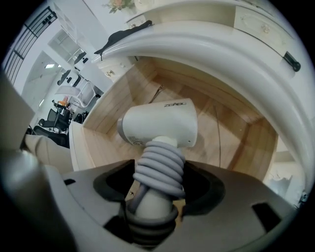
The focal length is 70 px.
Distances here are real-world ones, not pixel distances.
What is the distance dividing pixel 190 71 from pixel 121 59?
202 millimetres

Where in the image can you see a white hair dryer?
[160,125]

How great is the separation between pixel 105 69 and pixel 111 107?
276mm

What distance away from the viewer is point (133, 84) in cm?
18.0

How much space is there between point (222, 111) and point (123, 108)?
0.250 meters

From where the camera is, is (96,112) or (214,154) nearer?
(214,154)

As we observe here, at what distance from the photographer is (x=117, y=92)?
0.164 metres

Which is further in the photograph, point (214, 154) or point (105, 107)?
point (105, 107)

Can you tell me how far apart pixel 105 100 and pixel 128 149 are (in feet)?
0.424

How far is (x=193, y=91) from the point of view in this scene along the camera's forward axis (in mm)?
165

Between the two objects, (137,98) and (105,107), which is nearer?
(105,107)

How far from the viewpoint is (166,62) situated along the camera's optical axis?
15.3 cm

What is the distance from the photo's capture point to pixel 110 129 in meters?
0.203

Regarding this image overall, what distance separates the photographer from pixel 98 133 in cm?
17.0

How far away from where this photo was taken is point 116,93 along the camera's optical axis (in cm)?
16.4

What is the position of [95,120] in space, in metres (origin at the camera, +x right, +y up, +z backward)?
(-0.155, 0.012, -0.156)

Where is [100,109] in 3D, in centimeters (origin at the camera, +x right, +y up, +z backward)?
(-13.8, 3.9, -15.2)

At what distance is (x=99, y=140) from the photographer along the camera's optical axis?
152 mm
